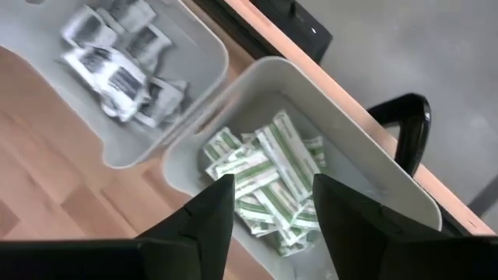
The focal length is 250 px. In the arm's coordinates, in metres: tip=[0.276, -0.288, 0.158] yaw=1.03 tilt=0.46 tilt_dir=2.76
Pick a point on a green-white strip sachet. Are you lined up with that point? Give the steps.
Green-white strip sachet: pixel (253, 169)
Where the gripper would land: (275, 171)
Error right in the image: about -0.021 m
Error up in the image: about 0.002 m
Image right, in the arm's axes = (cos(yaw), sin(yaw)) = (cos(1.03), sin(1.03)) = (0.515, 0.857)
Image up, in the arm's axes = (-sin(yaw), cos(yaw)) = (-0.857, 0.515)
Move = error right * image right + error up * image up = -0.021 * (0.515, 0.857) + 0.002 * (-0.857, 0.515) = (-0.013, -0.017) m
New position = tip + move = (0.276, -0.288) + (-0.013, -0.017) = (0.263, -0.305) m
Length of the move = sqrt((-0.013)^2 + (-0.017)^2) = 0.021 m
Lined up (within 0.02 m)? 0.021 >= 0.02, so no
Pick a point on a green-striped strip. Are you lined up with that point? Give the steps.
Green-striped strip: pixel (292, 159)
Where the gripper would land: (275, 171)
Error right in the image: about 0.016 m
Error up in the image: about 0.011 m
Image right, in the arm's axes = (cos(yaw), sin(yaw)) = (cos(1.03), sin(1.03)) = (0.515, 0.857)
Image up, in the arm's axes = (-sin(yaw), cos(yaw)) = (-0.857, 0.515)
Move = error right * image right + error up * image up = 0.016 * (0.515, 0.857) + 0.011 * (-0.857, 0.515) = (-0.001, 0.019) m
New position = tip + move = (0.276, -0.288) + (-0.001, 0.019) = (0.275, -0.269) m
Length of the move = sqrt((-0.001)^2 + 0.019^2) = 0.019 m
Lined up (within 0.02 m)? 0.019 < 0.02, so yes
